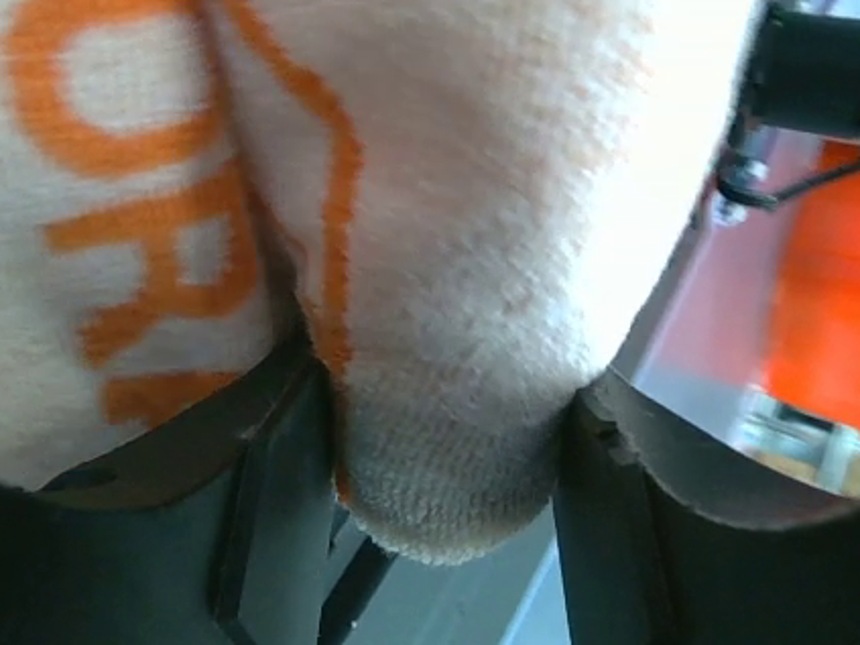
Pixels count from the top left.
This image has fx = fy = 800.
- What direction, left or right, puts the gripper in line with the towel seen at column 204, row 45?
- The towel? left.
